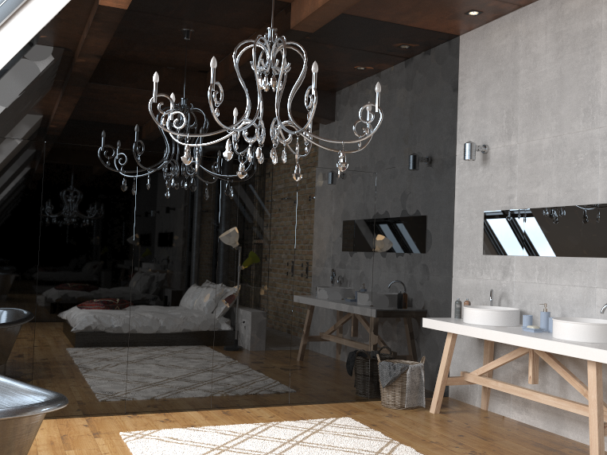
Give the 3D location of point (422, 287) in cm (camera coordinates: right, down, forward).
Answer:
(108, 54, 637)

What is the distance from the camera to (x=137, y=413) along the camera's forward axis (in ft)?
17.6

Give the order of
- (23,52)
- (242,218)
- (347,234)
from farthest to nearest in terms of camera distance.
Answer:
(347,234) > (242,218) > (23,52)

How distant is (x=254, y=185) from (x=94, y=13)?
69.7 inches

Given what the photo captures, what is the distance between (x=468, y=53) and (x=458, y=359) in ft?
9.15

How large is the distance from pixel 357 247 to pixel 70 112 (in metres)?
2.57

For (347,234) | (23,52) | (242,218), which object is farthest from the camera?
(347,234)

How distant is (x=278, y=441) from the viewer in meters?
4.68

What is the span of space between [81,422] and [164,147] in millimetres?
2113

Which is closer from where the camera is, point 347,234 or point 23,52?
point 23,52

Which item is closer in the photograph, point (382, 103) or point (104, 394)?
point (104, 394)

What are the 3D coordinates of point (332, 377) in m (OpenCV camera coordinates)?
(0.24, 1.28, 6.00)

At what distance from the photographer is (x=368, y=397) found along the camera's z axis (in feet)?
20.1

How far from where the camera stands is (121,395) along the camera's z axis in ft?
17.5

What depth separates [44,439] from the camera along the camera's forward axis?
15.1 feet

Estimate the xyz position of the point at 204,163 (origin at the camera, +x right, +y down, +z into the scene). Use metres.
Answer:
(-0.79, -0.51, 5.61)

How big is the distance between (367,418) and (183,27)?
3.38m

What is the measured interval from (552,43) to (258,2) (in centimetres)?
237

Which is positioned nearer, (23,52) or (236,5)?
(23,52)

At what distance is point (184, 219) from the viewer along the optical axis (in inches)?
218

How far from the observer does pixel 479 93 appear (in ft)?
20.5

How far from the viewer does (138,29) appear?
5427 mm

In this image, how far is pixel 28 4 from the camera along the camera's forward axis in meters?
5.09
